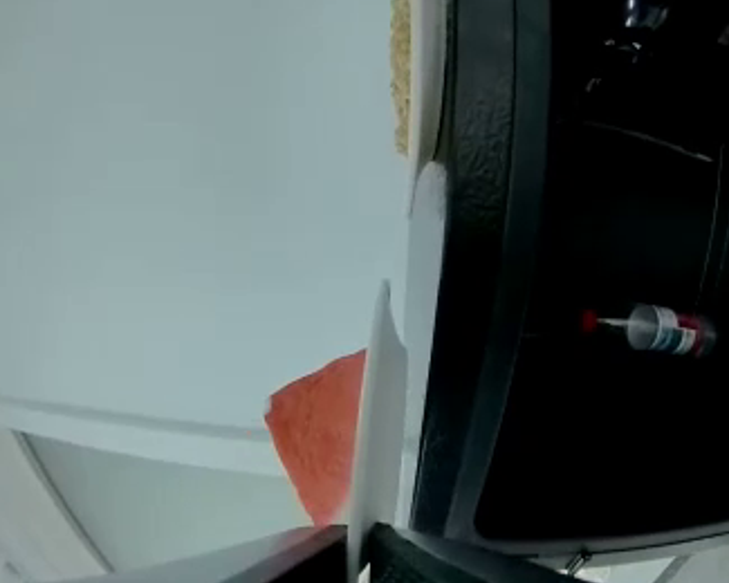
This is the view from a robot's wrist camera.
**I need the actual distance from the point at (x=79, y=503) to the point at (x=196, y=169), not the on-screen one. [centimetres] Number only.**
154.2

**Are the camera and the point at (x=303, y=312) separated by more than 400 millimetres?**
Yes.

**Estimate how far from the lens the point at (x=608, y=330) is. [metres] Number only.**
0.379

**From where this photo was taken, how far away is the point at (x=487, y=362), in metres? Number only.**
0.123

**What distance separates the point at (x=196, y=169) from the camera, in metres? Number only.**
0.474

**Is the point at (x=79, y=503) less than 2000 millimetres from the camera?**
Yes.

